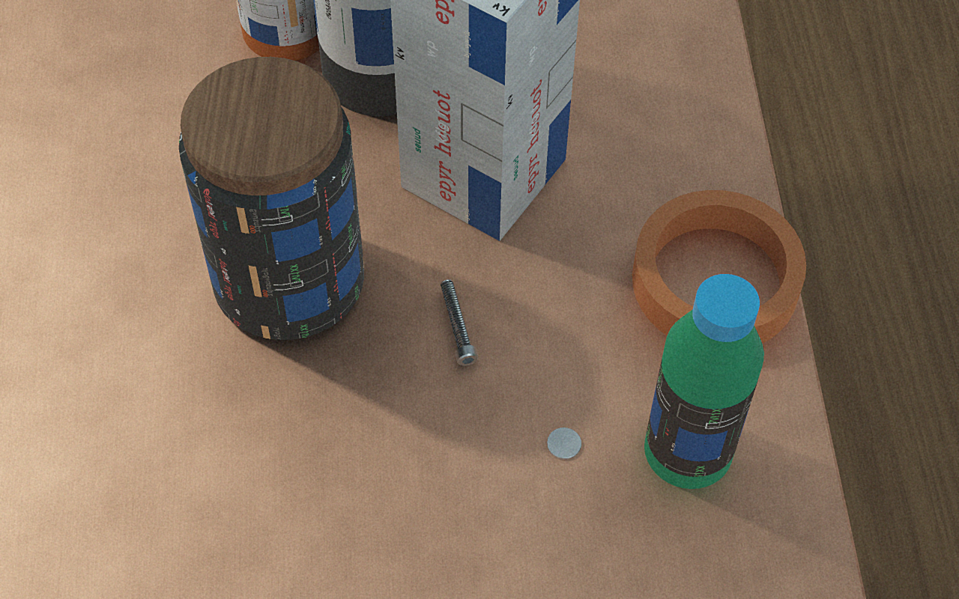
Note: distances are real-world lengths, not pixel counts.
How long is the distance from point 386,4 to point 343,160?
5.67 inches

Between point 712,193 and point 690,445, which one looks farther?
point 712,193

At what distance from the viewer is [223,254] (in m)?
0.835

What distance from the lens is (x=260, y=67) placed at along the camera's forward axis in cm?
81.1

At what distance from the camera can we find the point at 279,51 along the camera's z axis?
100.6 cm

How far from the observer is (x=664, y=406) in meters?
0.800

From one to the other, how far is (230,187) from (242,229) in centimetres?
3.0

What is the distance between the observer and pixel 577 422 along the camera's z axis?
0.874 m

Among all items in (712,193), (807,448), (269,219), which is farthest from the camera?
(712,193)

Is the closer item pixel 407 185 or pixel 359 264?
pixel 359 264

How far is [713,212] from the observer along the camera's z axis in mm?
931

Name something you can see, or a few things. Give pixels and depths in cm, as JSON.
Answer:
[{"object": "bolt", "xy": [458, 326], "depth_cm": 89.6}, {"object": "bottle", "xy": [706, 385], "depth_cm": 76.1}]

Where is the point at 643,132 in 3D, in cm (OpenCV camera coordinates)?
(10.3, -10.5, 98.5)

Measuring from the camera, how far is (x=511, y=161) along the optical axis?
2.906 ft

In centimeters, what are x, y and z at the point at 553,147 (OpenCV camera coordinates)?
(4.4, -9.1, 93.9)

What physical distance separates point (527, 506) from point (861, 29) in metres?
1.593

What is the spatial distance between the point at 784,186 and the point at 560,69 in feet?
4.210

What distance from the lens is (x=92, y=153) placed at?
97.3 centimetres
